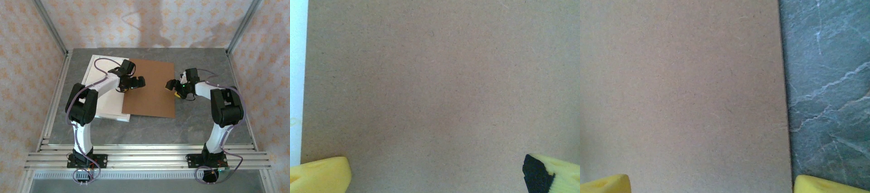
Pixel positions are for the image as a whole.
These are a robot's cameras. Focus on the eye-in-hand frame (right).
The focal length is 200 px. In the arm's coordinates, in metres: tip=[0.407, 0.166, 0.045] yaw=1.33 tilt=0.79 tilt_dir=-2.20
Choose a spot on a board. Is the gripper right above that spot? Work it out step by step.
Board: pixel (699, 101)
Where the gripper would land: (740, 167)
Gap right in the picture ≈ -0.029 m
Gap up in the picture ≈ 0.034 m
Picture right, in the arm's axes = (cos(yaw), sin(yaw)) = (cos(1.33), sin(1.33)) = (0.238, 0.971)
Picture up, in the arm's axes = (-sin(yaw), cos(yaw)) = (-0.971, 0.238)
Move = gap right × picture right + gap up × picture up = -0.029 × (0.238, 0.971) + 0.034 × (-0.971, 0.238) = (-0.040, -0.020) m
Target = tip + move = (0.407, 0.166) + (-0.040, -0.020) = (0.367, 0.146) m
Length of the move = √((-0.040)² + (-0.020)²) = 0.045 m
Lined up (within 0.02 m)? 0.045 ≥ 0.02, so no
